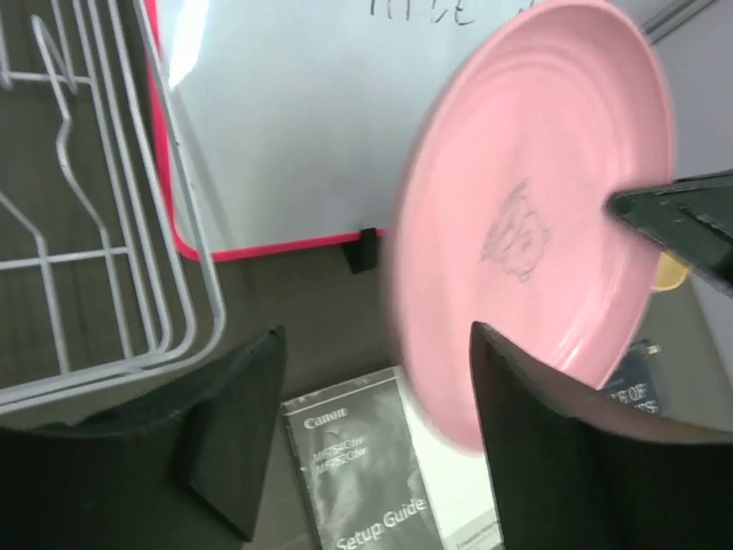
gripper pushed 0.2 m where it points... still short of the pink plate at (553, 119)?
no

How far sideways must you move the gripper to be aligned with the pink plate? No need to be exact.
0.08 m to the right

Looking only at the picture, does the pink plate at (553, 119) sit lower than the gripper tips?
no

